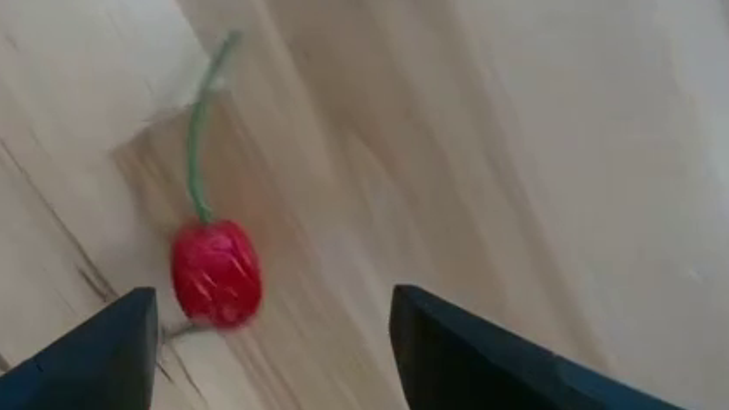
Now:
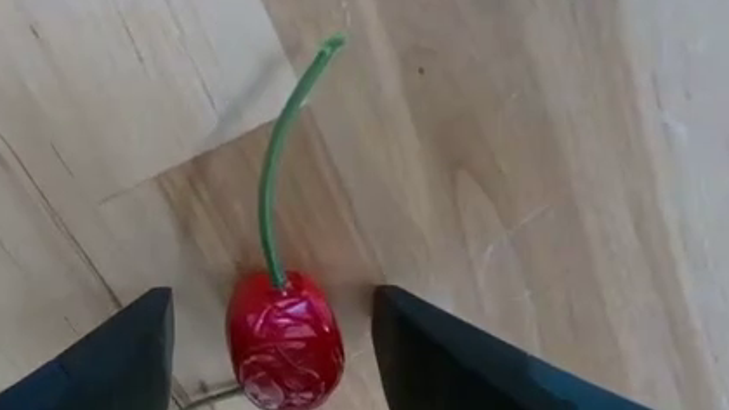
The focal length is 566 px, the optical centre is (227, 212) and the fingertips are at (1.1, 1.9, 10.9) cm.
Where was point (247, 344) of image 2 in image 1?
[186, 277]
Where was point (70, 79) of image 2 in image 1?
[39, 76]
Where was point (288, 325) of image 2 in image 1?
[216, 256]
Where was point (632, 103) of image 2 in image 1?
[472, 72]
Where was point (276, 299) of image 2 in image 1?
[206, 238]
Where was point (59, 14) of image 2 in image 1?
[27, 25]
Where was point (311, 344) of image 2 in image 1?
[234, 270]
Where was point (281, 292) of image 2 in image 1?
[209, 231]
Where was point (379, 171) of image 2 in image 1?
[284, 136]
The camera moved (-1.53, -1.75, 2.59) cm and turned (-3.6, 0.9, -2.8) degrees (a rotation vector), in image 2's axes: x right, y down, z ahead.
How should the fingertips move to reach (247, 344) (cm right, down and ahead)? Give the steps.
Match in image 1: (186, 277)
Lens distortion: small
Without the rotation = (186, 277) rotated by (3.6, -0.9, 2.8) degrees = (175, 239)
Parallax in y = 239 - 344 = -105 px
Pixels from centre = 239 - 212 = 27 px
Depth = (focal length · move down - pixels from centre · move ahead) / parallax = (566 · (-1.75) - 27 · 2.59) / (-105) = (-990.5 - 69.93) / (-105) = -1060.43 / (-105) = 10.1 cm
Right of the camera = (x - centre x) · depth / focal length = (247 - 227) · 10.1 / 566 = 0.4 cm
Down from the camera = (y - centre y) · depth / focal length = (344 - 212) · 10.1 / 566 = 2.4 cm
From the fingertips = (right, down, depth) - fingertips = (0.4, 2.4, 10.1) - (1.1, 1.9, 10.9) = (-0.7, 0.5, -0.8) cm
Is that point where the fingertips would close? yes
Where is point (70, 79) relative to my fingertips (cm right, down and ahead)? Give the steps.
Match in image 1: (39, 76)
Lens distortion: small
Without the rotation = (39, 76) rotated by (3.6, -0.9, 2.8) degrees = (34, 27)
Parallax in y = 27 - 79 = -52 px
Pixels from centre = 27 - 212 = -185 px
Depth = (focal length · move down - pixels from centre · move ahead) / parallax = (566 · (-1.75) - (-185) · 2.59) / (-52) = (-990.5 - (-479.15)) / (-52) = -511.35 / (-52) = 9.8 cm
Right of the camera = (x - centre x) · depth / focal length = (70 - 227) · 9.8 / 566 = -2.7 cm
Down from the camera = (y - centre y) · depth / focal length = (79 - 212) · 9.8 / 566 = -2.3 cm
From the fingertips = (right, down, depth) - fingertips = (-2.7, -2.3, 9.8) - (1.1, 1.9, 10.9) = (-3.8, -4.2, -1.1) cm
Is that point where the fingertips would close? no
